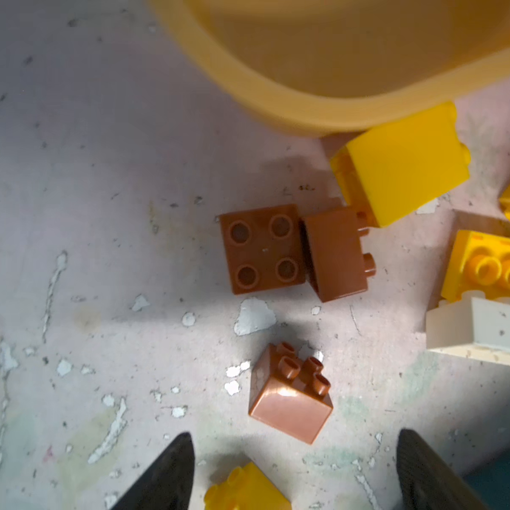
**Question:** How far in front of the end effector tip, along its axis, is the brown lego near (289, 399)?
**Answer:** Roughly 23 mm.

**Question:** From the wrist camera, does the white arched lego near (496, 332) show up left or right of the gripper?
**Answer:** Right.

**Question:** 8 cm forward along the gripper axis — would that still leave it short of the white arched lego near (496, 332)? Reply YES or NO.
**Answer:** NO.

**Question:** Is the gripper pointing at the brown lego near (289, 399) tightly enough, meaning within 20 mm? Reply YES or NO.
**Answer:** YES.

